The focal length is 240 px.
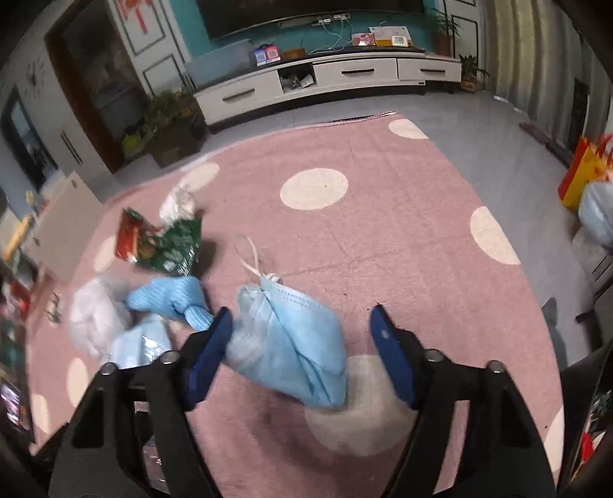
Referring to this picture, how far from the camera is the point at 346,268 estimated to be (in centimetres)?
18.1

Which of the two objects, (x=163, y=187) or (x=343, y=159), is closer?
(x=343, y=159)

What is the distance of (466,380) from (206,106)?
73.15 inches

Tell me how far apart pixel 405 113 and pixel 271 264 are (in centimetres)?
148.8

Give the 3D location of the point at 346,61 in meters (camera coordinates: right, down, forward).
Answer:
(0.288, -1.270, 1.218)

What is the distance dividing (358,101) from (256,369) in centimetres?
177.0

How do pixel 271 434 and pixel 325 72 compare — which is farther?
pixel 325 72

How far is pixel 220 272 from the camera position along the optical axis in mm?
204

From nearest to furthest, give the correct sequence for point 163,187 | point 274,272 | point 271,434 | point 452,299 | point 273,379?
point 273,379
point 271,434
point 452,299
point 274,272
point 163,187

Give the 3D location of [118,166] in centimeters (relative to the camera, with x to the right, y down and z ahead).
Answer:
(-217.2, -96.4, 200.6)

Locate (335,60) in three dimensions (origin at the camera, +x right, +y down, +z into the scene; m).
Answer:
(0.214, -1.274, 1.219)

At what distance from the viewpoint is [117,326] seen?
0.143 metres

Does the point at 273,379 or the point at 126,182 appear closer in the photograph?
the point at 273,379

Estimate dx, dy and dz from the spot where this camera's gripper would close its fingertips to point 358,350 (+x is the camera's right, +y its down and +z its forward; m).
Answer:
(0.034, 0.031, 0.013)

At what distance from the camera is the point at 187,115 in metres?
1.428

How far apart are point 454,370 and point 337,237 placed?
15.2 centimetres

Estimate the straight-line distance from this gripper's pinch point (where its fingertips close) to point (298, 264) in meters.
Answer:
0.068

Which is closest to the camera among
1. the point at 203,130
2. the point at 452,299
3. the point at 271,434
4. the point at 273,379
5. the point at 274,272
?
the point at 273,379

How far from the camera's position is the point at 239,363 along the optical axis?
0.091 metres

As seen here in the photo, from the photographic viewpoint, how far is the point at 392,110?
1.257m

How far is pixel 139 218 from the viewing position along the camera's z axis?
0.682ft

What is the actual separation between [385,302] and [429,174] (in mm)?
159

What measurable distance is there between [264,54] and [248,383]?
1.787 metres

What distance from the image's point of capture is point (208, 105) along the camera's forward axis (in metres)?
1.373

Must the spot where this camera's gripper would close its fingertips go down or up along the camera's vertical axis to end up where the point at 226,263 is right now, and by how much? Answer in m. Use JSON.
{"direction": "up", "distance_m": 0.023}

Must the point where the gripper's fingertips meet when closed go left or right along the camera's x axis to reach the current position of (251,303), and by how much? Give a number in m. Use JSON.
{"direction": "left", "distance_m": 0.027}

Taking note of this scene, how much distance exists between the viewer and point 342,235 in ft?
0.658
